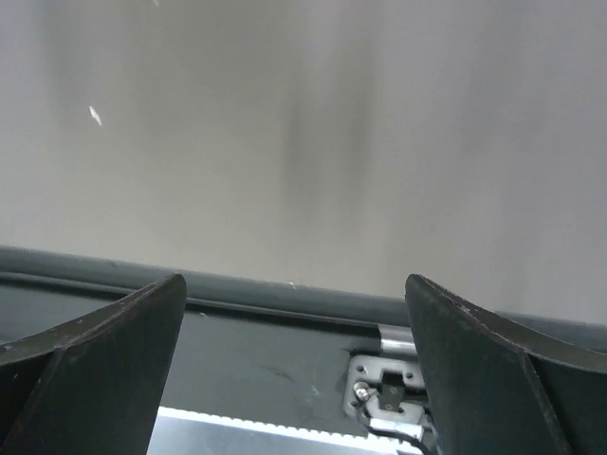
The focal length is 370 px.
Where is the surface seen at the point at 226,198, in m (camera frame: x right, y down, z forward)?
(-0.057, -0.024, 0.275)

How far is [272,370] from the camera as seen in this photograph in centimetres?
33.1

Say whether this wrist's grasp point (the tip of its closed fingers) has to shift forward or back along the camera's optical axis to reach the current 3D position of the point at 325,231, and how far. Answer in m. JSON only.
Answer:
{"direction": "forward", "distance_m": 0.127}

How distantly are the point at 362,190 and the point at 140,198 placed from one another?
0.168m

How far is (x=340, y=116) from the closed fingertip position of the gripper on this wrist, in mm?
136

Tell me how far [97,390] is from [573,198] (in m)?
0.283

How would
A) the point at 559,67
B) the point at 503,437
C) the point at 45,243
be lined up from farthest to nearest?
the point at 45,243, the point at 559,67, the point at 503,437

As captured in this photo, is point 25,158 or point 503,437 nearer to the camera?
point 503,437

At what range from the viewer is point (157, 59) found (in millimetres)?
242

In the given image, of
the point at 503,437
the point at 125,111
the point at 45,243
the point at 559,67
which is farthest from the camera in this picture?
the point at 45,243

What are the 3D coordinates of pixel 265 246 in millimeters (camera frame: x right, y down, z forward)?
(-30, 13, 287)

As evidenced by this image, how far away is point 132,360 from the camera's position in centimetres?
10.2

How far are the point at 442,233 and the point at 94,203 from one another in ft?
0.874

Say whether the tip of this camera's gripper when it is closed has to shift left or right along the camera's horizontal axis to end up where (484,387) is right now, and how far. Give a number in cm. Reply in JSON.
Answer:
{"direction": "right", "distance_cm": 4.6}

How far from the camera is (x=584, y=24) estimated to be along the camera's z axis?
20.6cm

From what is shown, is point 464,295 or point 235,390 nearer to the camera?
point 464,295

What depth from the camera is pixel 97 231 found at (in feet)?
0.987

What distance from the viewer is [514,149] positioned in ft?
0.777

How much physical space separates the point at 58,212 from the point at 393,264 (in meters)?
0.270

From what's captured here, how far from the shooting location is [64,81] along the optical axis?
0.255 meters

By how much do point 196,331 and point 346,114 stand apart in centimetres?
22.1

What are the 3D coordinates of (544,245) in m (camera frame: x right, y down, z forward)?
(0.170, 0.011, 0.259)

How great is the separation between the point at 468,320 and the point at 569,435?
0.118 feet

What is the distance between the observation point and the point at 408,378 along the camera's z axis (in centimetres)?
31.3

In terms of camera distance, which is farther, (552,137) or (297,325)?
(297,325)

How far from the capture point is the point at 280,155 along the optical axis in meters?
0.257

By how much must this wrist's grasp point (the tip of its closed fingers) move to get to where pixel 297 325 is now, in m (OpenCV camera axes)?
(-0.001, 0.060, 0.164)
